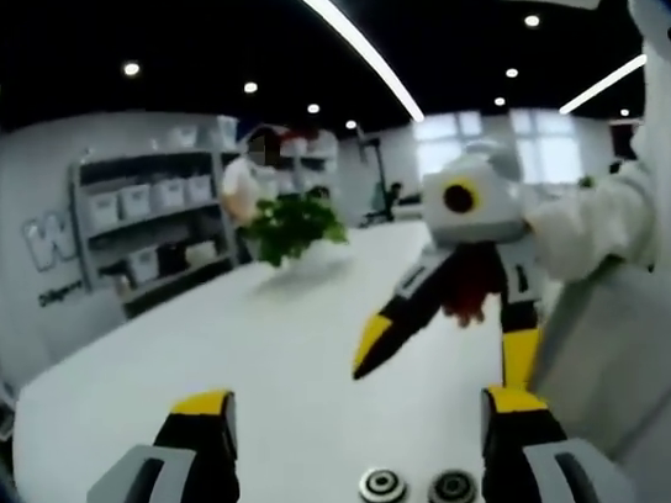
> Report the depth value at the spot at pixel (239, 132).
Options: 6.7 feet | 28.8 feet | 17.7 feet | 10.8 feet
10.8 feet
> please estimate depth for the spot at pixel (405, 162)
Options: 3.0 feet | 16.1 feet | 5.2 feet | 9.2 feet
16.1 feet
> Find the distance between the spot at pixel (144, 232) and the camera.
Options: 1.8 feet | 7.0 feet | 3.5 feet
7.0 feet
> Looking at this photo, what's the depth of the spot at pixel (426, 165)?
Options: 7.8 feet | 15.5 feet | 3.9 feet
15.5 feet
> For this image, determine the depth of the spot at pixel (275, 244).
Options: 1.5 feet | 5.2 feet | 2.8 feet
2.8 feet
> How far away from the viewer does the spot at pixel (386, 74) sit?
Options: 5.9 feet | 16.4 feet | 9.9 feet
9.9 feet
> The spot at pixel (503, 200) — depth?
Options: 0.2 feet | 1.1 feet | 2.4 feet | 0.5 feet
0.5 feet
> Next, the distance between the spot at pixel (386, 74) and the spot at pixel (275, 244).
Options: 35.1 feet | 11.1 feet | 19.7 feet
11.1 feet
